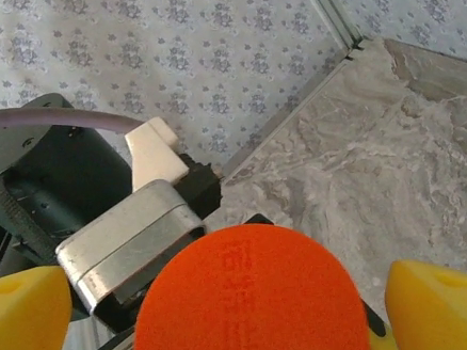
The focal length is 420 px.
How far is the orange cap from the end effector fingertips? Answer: ~0.012 m
